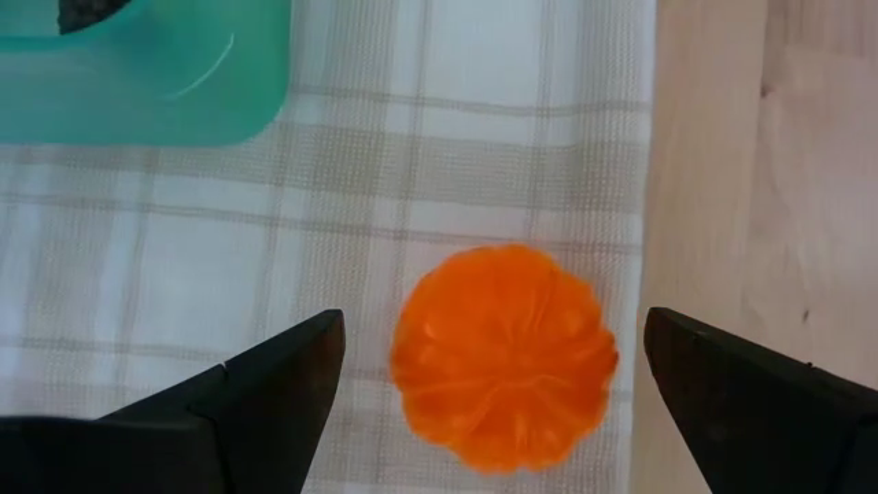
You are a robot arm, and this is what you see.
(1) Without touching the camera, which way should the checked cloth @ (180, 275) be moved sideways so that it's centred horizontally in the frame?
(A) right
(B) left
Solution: (A)
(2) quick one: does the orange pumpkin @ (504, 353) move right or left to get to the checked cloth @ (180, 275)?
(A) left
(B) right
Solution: (A)
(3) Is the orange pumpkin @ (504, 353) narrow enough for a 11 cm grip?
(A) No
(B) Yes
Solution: (B)
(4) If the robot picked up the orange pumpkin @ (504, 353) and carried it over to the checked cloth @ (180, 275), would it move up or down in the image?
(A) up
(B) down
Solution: (A)
